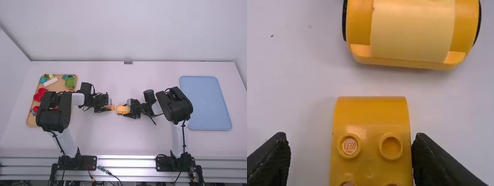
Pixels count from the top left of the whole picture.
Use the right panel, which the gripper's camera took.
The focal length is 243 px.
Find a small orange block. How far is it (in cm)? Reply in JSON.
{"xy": [370, 115], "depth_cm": 9.5}
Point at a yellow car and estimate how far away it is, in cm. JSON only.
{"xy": [412, 26], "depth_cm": 10.1}
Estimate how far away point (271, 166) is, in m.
0.074
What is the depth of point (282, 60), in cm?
13.7
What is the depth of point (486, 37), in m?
0.127
